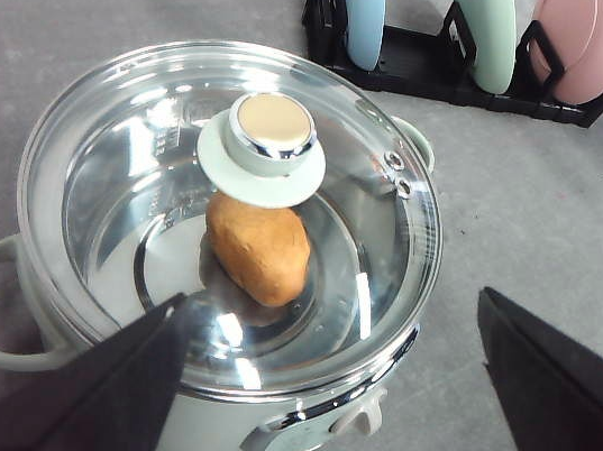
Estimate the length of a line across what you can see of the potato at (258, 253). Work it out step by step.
True span ~ 6.8 cm
Edges: (210, 242), (307, 264)
Span in the image = sqrt((307 - 210)**2 + (264 - 242)**2) = 99 px
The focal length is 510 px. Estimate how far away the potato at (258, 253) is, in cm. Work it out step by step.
Distance = focal length * true span / span in the image = 510 * 6.8 / 99 = 35.0 cm
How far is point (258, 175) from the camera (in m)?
0.27
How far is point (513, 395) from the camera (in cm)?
10.6
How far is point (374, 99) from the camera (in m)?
0.62
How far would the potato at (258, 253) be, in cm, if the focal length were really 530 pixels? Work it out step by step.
Distance = focal length * true span / span in the image = 530 * 6.8 / 99 = 36.4 cm
